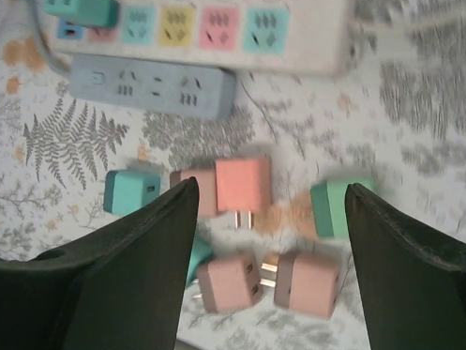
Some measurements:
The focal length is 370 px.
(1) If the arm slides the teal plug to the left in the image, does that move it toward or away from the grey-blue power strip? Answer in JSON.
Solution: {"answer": "away from"}
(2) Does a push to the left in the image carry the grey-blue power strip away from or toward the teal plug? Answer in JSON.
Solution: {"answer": "toward"}
